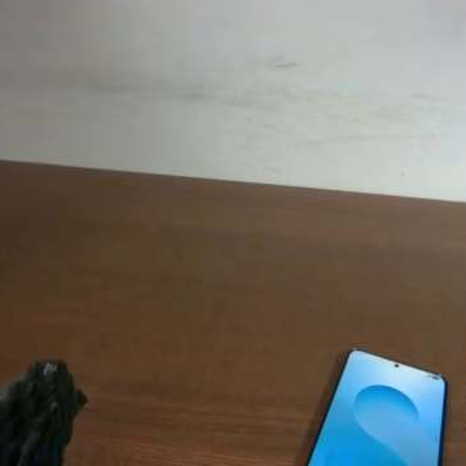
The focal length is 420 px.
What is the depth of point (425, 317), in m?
0.383
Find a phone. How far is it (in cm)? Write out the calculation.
Location: (383, 426)
Opposite edges: (329, 407), (445, 417)
Size in the image = sqrt((445 - 329)^2 + (417 - 407)^2) = 116 px
True size: about 7.9 cm
Depth = focal length * true size / size in the image = 420 * 7.9 / 116 = 28.6 cm
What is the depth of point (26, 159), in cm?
64.8
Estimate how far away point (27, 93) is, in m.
0.595
